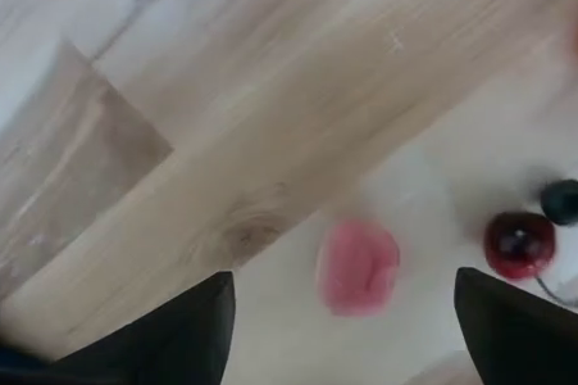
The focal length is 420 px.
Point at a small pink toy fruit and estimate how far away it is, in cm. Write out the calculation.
Location: (358, 266)
Endpoints: (359, 220), (359, 315)
Span in pixels = 315 - 220 = 95 px
Actual span ≈ 3.2 cm
Distance = focal length * actual span / span in pixels = 420 * 3.2 / 95 = 14.1 cm
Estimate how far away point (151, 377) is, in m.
0.062
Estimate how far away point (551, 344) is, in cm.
7.0
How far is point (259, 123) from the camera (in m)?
0.129
